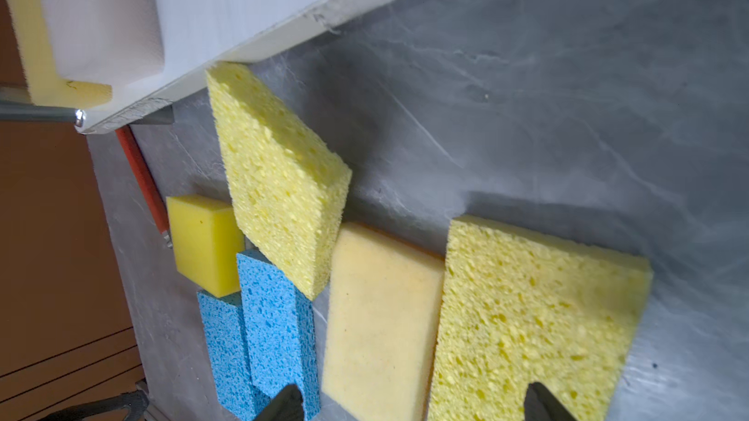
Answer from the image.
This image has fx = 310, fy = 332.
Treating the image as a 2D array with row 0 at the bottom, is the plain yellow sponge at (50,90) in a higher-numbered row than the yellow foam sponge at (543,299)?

Yes

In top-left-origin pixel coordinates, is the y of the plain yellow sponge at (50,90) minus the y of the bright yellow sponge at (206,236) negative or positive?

Negative

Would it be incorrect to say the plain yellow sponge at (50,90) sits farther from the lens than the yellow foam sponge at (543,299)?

No

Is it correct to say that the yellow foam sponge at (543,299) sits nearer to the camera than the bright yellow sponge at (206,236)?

Yes

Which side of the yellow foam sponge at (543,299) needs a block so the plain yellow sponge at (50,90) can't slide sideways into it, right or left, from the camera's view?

Left

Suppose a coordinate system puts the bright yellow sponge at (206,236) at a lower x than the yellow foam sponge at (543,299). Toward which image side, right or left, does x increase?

Right

